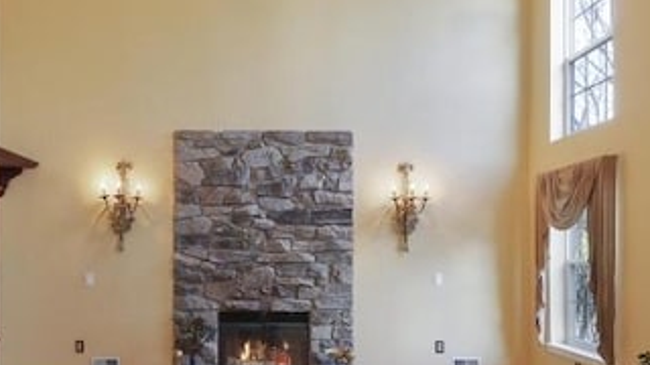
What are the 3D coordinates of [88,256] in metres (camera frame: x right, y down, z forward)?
(-2.38, 0.74, 5.83)

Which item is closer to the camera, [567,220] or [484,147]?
[567,220]

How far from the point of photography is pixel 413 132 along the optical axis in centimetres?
639

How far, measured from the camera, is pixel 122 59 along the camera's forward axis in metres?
6.09

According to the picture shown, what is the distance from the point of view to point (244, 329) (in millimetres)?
5975

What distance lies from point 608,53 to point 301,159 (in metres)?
2.75

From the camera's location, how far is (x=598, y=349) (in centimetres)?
498

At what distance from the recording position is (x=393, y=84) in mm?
6404

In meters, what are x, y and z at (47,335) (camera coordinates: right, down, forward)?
(-2.77, 1.52, 5.68)

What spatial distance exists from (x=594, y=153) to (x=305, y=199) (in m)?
2.53

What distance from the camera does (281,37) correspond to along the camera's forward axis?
248 inches

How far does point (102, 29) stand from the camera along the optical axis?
609 cm

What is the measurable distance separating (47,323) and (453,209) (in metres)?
4.23

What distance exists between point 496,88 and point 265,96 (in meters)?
2.32

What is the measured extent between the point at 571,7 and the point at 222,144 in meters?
3.48

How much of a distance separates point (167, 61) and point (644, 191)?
430 cm

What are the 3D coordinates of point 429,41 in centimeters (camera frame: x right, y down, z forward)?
(100, -138, 648)

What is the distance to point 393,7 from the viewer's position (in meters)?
6.47

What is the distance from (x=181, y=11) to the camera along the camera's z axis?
20.3 ft
